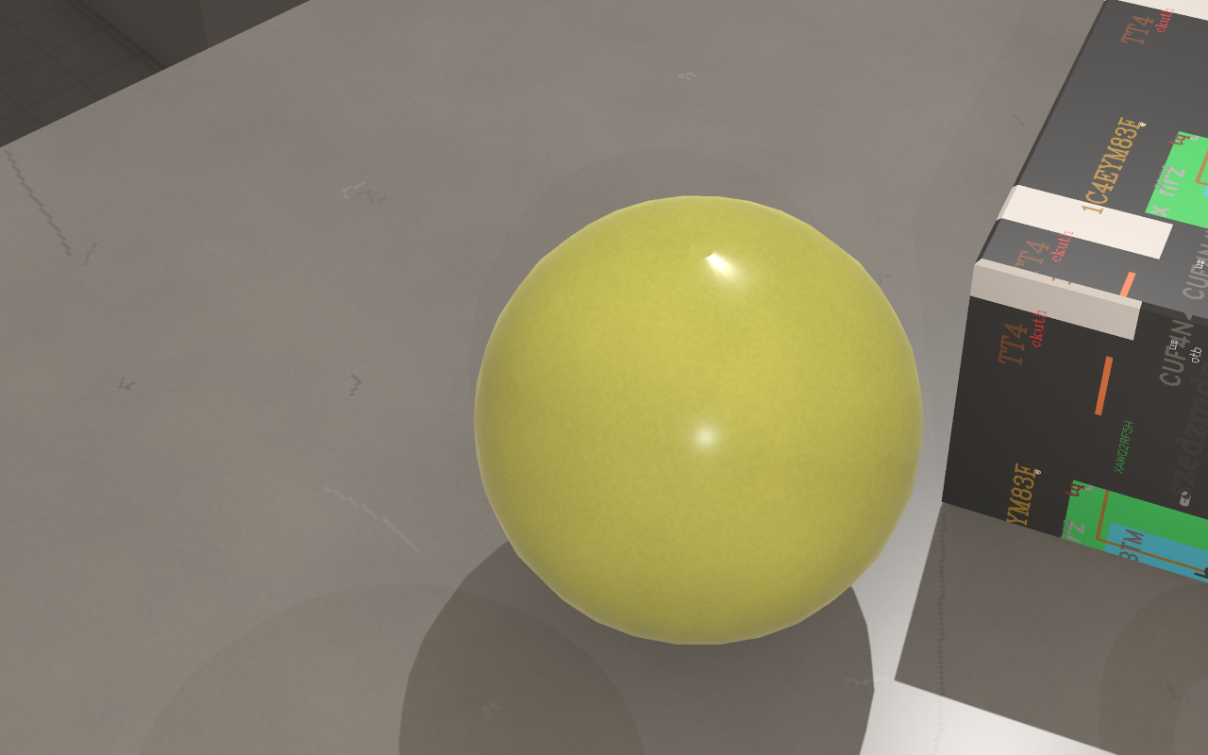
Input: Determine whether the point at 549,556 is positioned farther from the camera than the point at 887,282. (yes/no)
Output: No.
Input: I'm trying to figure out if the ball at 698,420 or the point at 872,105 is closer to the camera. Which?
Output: ball at 698,420
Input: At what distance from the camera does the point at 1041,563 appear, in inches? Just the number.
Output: 13.7
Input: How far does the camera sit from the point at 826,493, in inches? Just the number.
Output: 11.7
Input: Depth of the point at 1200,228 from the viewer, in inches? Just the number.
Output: 12.8
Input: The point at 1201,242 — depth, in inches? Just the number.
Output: 12.7
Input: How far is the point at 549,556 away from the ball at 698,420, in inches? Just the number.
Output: 1.3
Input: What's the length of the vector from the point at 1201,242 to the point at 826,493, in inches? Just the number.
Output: 2.9
